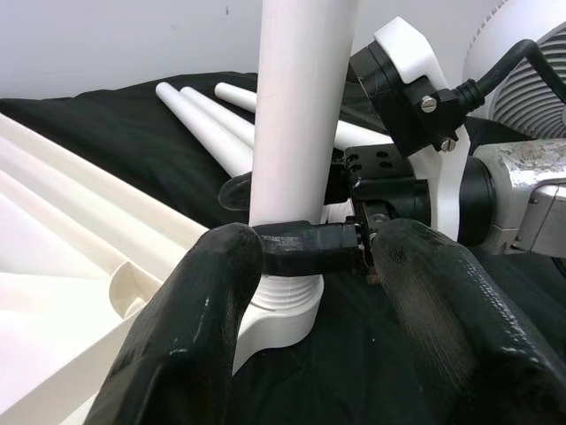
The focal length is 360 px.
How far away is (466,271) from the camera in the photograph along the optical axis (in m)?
0.066

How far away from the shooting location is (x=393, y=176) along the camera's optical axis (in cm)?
16.4

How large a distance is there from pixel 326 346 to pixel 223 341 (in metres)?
0.159

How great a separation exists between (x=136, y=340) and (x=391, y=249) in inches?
2.35

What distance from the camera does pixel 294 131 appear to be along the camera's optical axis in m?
0.149

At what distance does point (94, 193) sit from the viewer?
27.1 centimetres

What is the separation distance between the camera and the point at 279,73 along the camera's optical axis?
14.1 centimetres

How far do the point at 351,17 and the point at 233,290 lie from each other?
0.366 feet

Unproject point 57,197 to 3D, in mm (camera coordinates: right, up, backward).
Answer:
(-176, 12, -272)

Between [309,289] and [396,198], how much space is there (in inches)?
2.73

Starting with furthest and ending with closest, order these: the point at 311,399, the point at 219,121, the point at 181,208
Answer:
the point at 219,121 → the point at 181,208 → the point at 311,399

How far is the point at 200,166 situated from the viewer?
358 mm

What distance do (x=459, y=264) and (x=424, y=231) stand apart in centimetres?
1.8

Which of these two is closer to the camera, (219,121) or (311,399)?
(311,399)

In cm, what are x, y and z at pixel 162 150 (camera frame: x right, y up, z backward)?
(-13.4, 6.6, -38.2)

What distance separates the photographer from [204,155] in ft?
1.244

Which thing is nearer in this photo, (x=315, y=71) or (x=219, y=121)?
(x=315, y=71)

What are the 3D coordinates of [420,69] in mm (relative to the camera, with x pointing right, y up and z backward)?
(49, 53, -133)

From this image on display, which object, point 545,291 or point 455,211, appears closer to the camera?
point 455,211

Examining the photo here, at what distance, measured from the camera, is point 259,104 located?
0.505 feet

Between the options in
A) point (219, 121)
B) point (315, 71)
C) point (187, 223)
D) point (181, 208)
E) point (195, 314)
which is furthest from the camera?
point (219, 121)

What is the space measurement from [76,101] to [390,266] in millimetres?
531

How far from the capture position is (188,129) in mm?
422
